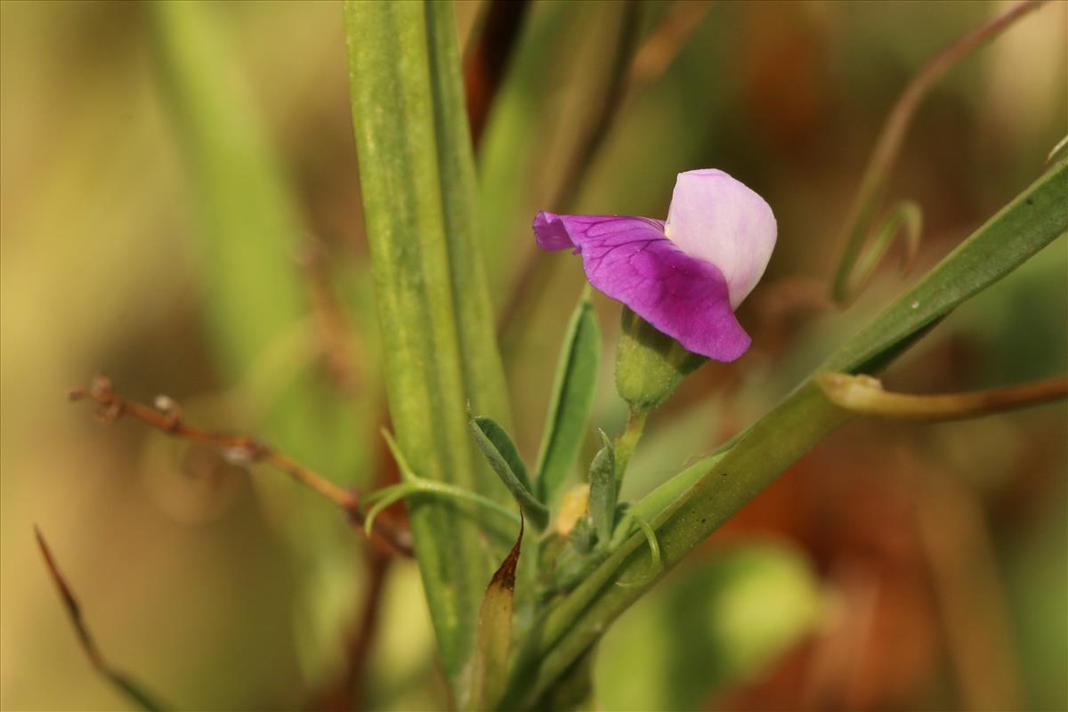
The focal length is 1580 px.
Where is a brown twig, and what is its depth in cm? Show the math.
Position in the image: (233, 453)
Edges: (79, 389), (409, 536)
Span in pixels = sqrt((409 - 79)^2 + (536 - 389)^2) = 361 px
Physical span ≈ 2.2 cm
Depth = focal length * physical span / span in pixels = 1580 * 2.2 / 361 = 9.6 cm
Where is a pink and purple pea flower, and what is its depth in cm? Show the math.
Position in the image: (677, 258)
Edges: (536, 237), (763, 271)
Span in pixels = sqrt((763 - 536)^2 + (271 - 237)^2) = 230 px
Physical span ≈ 1.1 cm
Depth = focal length * physical span / span in pixels = 1580 * 1.1 / 230 = 7.6 cm
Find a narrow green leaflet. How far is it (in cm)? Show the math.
Position in the image: (570, 400)
Edges: (546, 503), (587, 294)
Span in pixels = sqrt((587 - 546)^2 + (503 - 294)^2) = 213 px
Physical span ≈ 1.2 cm
Depth = focal length * physical span / span in pixels = 1580 * 1.2 / 213 = 8.9 cm
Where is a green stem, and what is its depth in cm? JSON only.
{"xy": [629, 440], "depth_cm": 8.1}
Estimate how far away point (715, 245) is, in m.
0.076
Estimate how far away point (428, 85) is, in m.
0.085
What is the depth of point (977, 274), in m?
0.077
